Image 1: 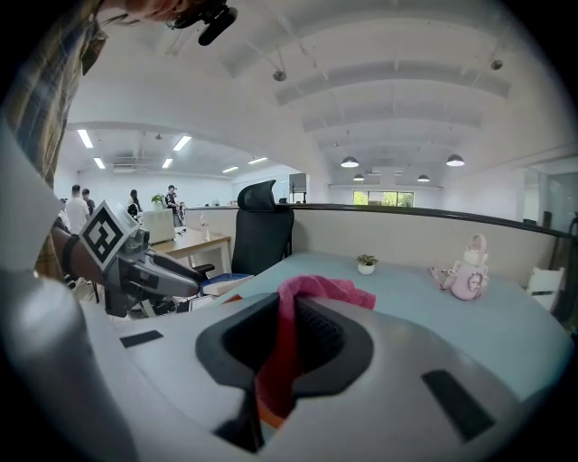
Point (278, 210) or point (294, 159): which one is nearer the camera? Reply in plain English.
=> That's point (278, 210).
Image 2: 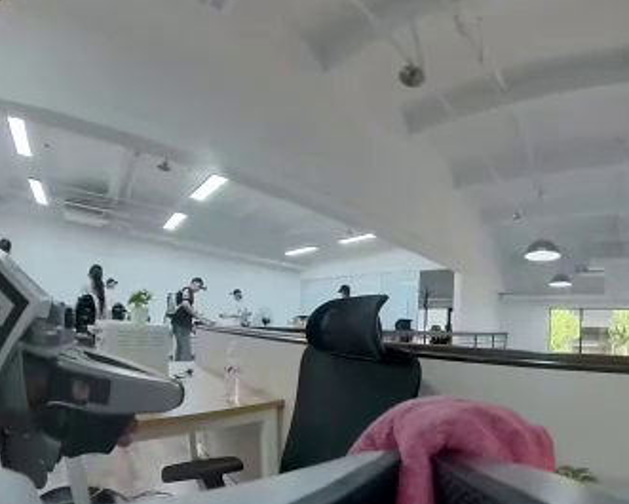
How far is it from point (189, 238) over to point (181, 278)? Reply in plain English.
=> About 0.78 m.
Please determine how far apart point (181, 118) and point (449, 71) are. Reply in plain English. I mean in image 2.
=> Around 2.55 m, point to point.
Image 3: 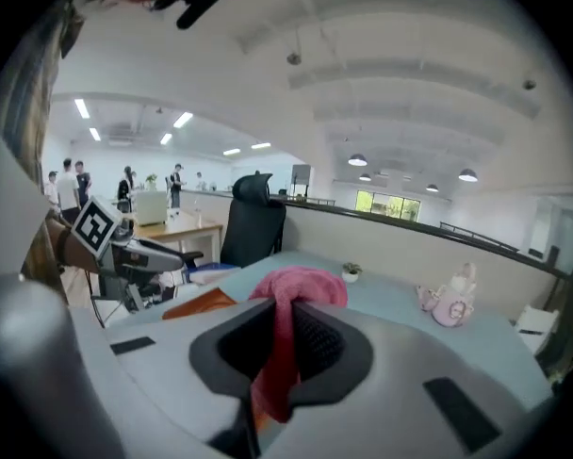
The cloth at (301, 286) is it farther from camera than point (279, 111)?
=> No.
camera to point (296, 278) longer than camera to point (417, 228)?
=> No.
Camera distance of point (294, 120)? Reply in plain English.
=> About 3.22 m from the camera.
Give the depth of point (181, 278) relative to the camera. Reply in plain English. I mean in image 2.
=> 5.71 m from the camera.
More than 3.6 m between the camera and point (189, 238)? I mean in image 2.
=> Yes.
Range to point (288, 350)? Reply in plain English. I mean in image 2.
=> Around 1.13 m.
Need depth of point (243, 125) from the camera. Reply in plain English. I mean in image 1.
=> Close to 2.32 m.
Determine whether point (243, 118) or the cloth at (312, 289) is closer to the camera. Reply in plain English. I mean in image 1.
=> It's the cloth at (312, 289).
